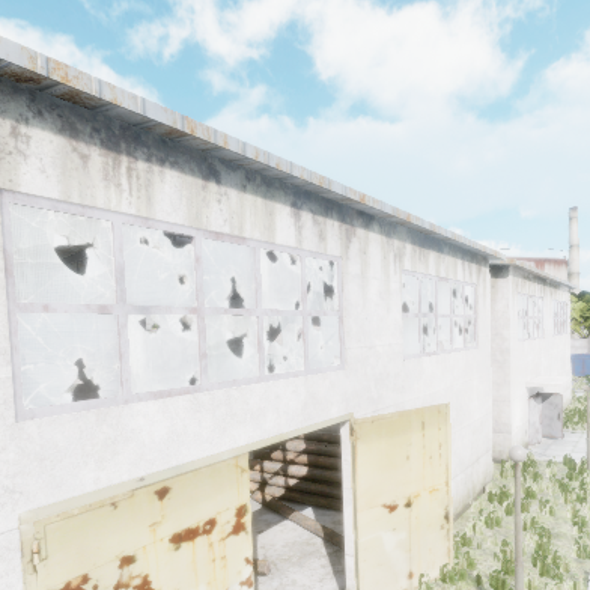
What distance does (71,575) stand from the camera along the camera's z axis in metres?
4.71

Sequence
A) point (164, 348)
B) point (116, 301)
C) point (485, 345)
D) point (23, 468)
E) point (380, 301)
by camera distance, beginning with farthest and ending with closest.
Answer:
point (164, 348), point (485, 345), point (380, 301), point (116, 301), point (23, 468)

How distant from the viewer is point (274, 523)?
44.1 ft

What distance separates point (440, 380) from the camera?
12.4 meters

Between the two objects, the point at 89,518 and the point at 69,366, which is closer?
the point at 89,518

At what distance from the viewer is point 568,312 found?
30.1m

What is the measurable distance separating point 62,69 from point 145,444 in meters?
3.77

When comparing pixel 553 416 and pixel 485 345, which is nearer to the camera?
pixel 485 345

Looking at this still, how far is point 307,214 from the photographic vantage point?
830cm

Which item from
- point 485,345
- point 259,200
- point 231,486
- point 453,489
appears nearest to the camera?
point 231,486

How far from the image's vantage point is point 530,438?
20.3m

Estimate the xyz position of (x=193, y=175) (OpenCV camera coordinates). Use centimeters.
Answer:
(-123, -145, 647)

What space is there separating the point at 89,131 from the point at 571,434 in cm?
2483

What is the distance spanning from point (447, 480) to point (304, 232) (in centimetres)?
629

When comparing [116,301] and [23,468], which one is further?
[116,301]

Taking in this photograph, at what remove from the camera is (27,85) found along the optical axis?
500 cm

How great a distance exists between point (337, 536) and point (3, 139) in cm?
1072

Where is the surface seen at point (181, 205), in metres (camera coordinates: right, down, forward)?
(-1.35, -1.04, 6.27)

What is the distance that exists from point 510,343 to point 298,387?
44.8 feet

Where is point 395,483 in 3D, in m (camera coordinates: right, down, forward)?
(2.03, 3.83, 9.16)

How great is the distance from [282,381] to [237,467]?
151 cm

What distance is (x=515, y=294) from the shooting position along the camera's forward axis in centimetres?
1917

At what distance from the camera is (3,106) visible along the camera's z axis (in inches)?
191
